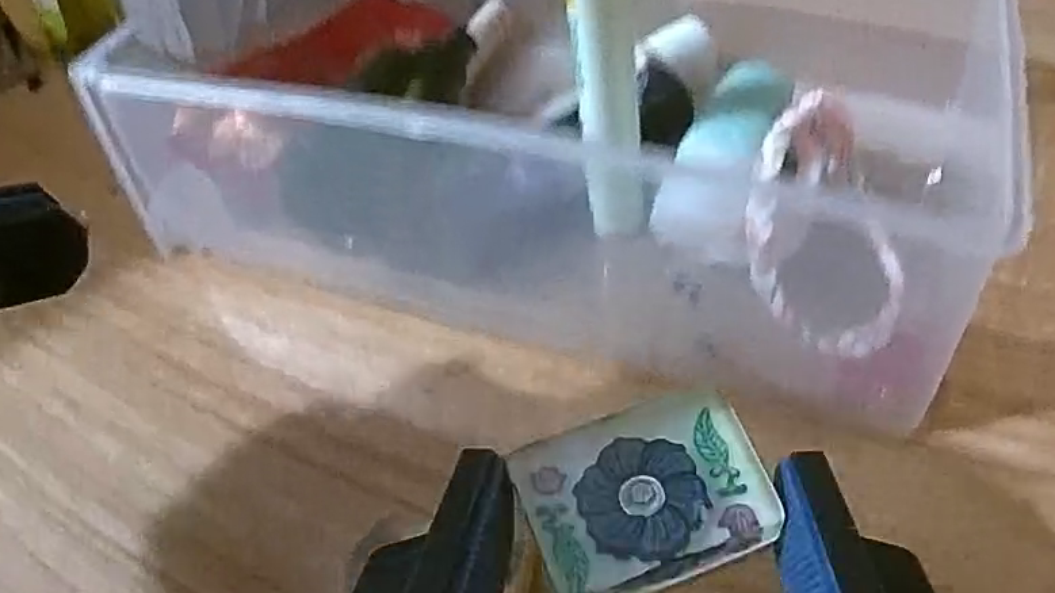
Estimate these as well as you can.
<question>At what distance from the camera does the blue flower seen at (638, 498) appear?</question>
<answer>The camera is 0.116 m from the blue flower seen at (638, 498).</answer>
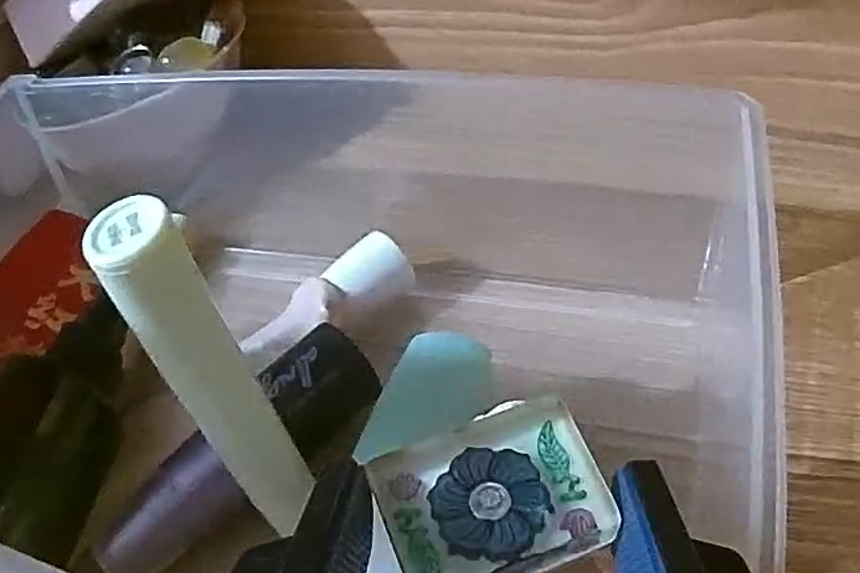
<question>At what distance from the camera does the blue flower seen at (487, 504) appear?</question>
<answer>The camera is 0.116 m from the blue flower seen at (487, 504).</answer>
